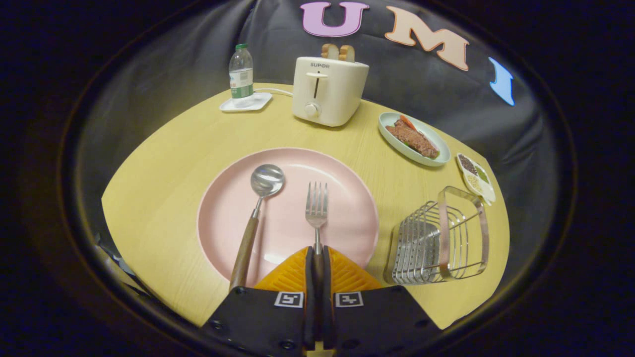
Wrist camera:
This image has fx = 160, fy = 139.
pixel of the fork:
(316, 210)
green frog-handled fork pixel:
Not in view.
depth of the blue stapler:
Not in frame.
distance the surface at (299, 259) to the pink plate seen at (233, 208):
0.120 m.
the spoon camera range:
0.177 m.
